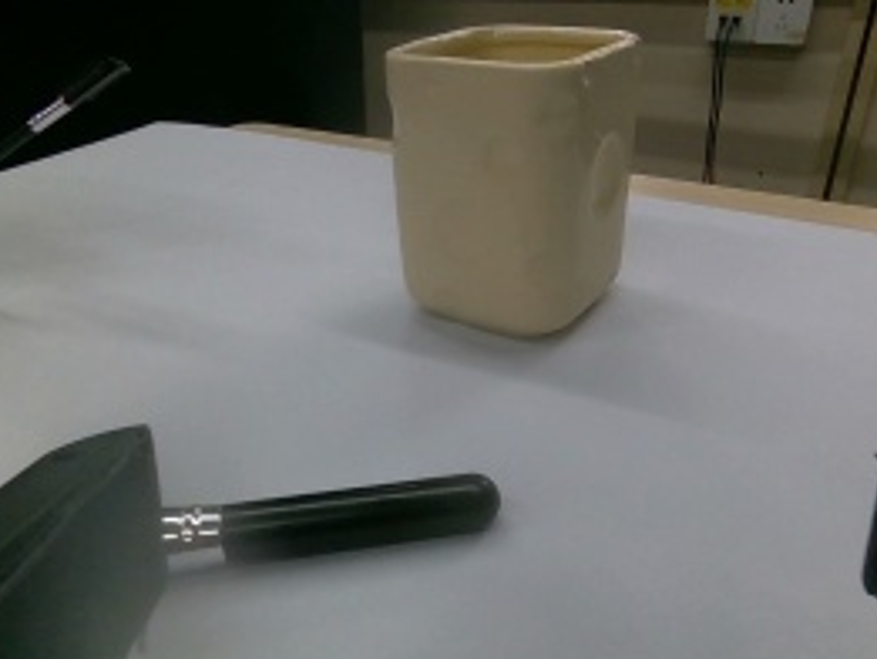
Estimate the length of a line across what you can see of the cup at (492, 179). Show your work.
Real span ≈ 9.7 cm
Opposite edges: (394, 179), (630, 179)
Span in pixels = 630 − 394 = 236 px
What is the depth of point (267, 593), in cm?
20.1
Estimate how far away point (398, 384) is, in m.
0.28
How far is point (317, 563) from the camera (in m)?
0.21
